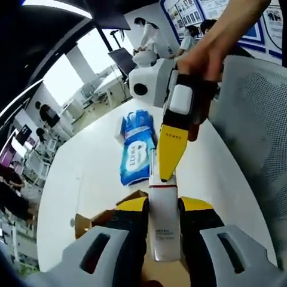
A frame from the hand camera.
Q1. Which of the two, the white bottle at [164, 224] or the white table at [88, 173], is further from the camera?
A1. white table

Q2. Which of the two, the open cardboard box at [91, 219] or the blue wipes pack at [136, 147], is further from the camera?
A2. blue wipes pack

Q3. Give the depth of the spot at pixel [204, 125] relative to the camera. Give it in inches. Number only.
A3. 14.1

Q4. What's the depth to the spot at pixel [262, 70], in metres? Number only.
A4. 0.126

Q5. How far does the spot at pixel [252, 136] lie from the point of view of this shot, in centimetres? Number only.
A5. 20.2

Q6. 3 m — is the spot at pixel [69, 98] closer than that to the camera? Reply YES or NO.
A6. NO

